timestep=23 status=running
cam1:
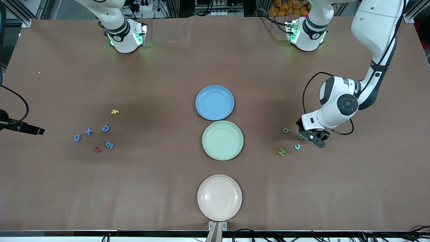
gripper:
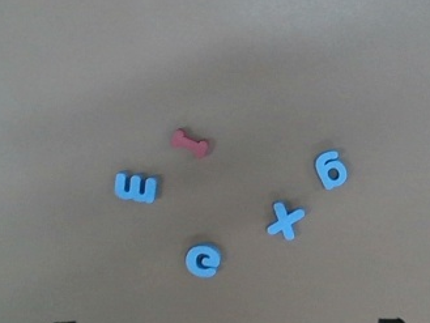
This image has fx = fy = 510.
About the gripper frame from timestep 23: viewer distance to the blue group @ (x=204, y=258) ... 47.8 centimetres
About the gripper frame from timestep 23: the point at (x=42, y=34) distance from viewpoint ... 44.6 centimetres
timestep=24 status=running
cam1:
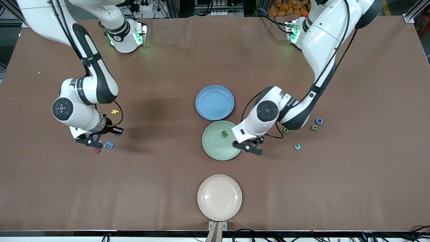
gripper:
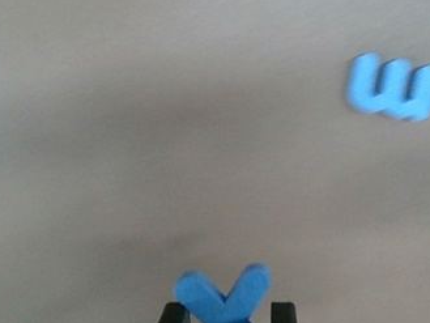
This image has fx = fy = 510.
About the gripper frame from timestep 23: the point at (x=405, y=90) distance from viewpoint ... 42.0 centimetres
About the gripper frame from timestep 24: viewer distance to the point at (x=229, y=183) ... 23.3 centimetres
